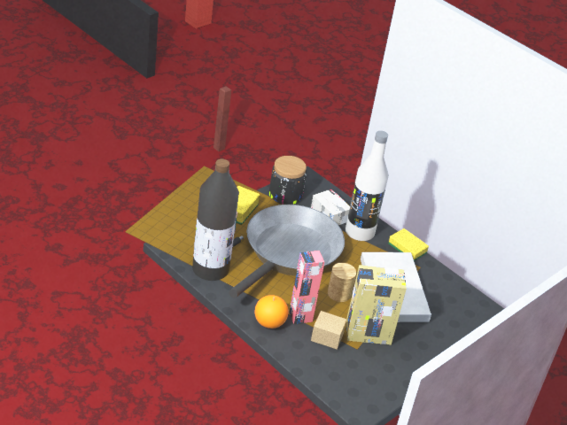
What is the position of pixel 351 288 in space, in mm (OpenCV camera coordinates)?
(157, 176, 2442)

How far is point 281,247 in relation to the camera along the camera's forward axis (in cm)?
257.4

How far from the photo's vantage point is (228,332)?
3.579 metres

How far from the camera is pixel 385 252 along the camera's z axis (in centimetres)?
257.6

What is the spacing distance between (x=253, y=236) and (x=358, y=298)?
39.6 centimetres

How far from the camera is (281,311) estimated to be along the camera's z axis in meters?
2.325

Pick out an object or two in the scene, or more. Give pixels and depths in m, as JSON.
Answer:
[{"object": "bottle", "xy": [215, 224], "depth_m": 2.349}]

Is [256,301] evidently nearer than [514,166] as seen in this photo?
Yes

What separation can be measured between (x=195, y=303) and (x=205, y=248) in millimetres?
1297

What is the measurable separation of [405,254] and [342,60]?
264.0cm

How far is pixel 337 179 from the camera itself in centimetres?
433.4

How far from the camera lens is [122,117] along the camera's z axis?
4483mm

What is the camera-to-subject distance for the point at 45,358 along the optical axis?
3.387 meters

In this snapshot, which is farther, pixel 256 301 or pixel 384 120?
pixel 384 120

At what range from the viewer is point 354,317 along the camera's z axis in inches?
91.10

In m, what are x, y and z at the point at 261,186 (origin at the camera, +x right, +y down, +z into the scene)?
(-0.087, -0.105, 4.233)

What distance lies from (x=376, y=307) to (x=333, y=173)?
2103 millimetres

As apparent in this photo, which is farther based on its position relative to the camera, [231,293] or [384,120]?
[384,120]
